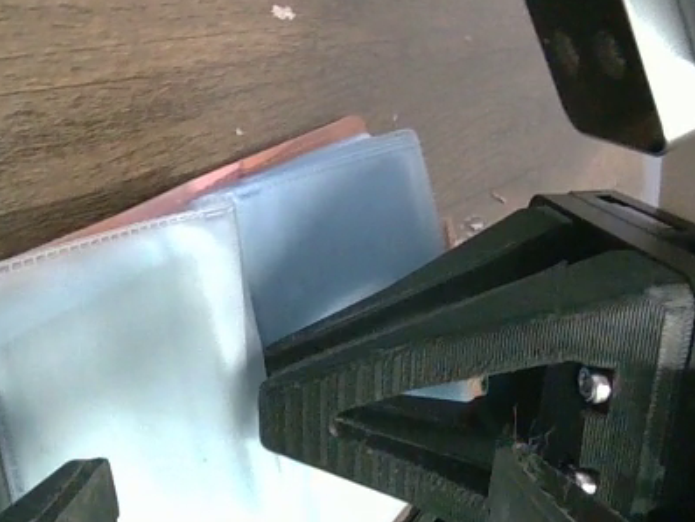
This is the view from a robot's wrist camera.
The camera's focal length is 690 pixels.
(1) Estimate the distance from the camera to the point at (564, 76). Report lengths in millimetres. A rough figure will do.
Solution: 153 millimeters, roughly.
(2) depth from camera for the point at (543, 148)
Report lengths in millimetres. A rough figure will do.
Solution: It's roughly 362 millimeters from the lens.
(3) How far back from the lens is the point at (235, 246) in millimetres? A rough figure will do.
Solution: I'd say 137 millimeters.
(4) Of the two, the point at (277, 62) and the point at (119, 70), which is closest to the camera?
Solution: The point at (119, 70).
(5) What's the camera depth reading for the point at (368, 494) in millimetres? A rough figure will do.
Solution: That's 173 millimeters.
